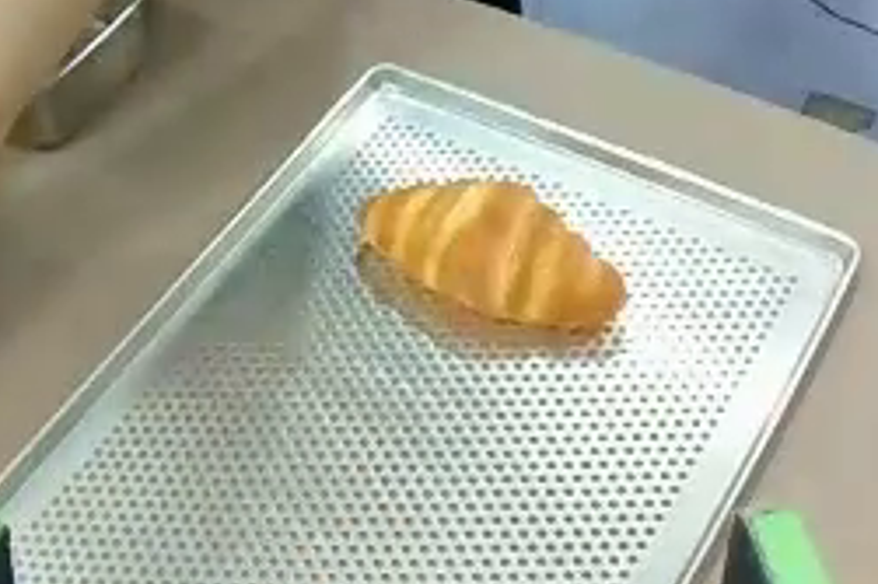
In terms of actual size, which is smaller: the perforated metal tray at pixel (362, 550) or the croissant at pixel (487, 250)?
croissant
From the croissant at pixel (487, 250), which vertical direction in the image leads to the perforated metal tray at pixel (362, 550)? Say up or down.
down
